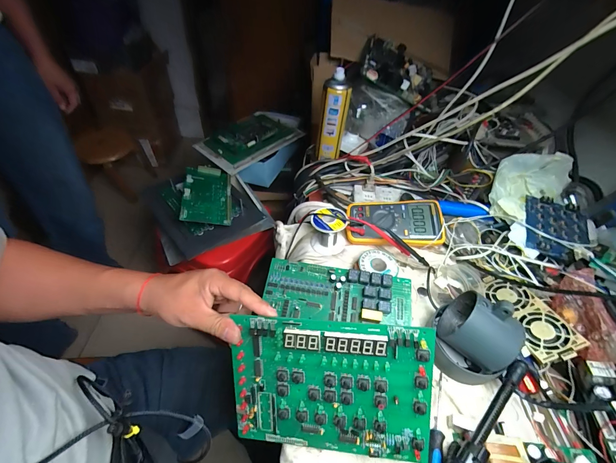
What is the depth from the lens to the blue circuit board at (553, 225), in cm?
51.3
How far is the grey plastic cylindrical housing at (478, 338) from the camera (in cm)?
38.4
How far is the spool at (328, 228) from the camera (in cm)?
52.3
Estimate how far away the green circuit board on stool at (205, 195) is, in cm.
75.3
